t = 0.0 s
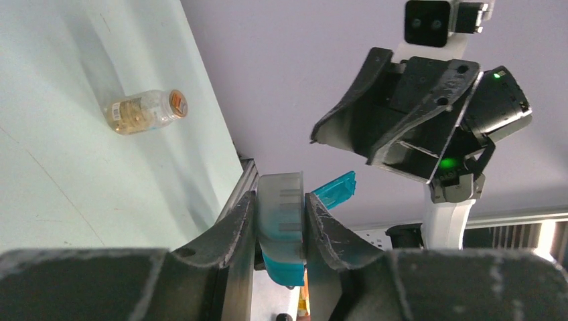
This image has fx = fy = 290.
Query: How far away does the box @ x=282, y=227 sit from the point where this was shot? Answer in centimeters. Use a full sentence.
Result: The box @ x=282, y=227 appears at a camera distance of 12.1 centimeters.
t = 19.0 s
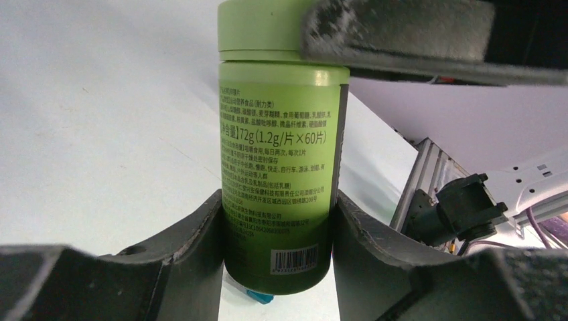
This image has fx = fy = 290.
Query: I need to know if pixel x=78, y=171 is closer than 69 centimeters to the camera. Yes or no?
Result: yes
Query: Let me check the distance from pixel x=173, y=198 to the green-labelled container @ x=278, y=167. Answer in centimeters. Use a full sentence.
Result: As the crow flies, pixel x=173, y=198 to the green-labelled container @ x=278, y=167 is 29.5 centimeters.
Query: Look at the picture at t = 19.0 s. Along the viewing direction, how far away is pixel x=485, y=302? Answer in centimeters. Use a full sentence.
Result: The depth at pixel x=485, y=302 is 4.0 centimeters.
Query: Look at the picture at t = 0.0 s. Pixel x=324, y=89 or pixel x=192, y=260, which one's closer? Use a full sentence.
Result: Of pixel x=192, y=260 and pixel x=324, y=89, nearest the camera position is pixel x=192, y=260.
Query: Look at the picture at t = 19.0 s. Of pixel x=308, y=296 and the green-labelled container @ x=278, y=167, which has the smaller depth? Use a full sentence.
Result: Measured from the camera, the closer of pixel x=308, y=296 and the green-labelled container @ x=278, y=167 is the green-labelled container @ x=278, y=167.
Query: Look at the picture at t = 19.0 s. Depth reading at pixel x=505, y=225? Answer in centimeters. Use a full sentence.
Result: The z-distance from the camera to pixel x=505, y=225 is 66.7 centimeters.
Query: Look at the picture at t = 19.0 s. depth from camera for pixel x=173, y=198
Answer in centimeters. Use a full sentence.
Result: The depth at pixel x=173, y=198 is 35.5 centimeters.
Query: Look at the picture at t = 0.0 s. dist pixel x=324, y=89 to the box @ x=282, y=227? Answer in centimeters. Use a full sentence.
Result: Going straight from pixel x=324, y=89 to the box @ x=282, y=227 covers 64.5 centimeters.
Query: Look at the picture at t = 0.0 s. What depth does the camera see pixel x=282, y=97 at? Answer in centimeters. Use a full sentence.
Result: Measured from the camera, pixel x=282, y=97 is 74.9 centimeters away.
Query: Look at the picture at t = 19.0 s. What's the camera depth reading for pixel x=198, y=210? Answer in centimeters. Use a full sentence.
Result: Pixel x=198, y=210 is at a depth of 11.3 centimeters.
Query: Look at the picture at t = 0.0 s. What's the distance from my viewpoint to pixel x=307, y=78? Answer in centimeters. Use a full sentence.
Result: The distance from the camera to pixel x=307, y=78 is 71.5 centimeters.
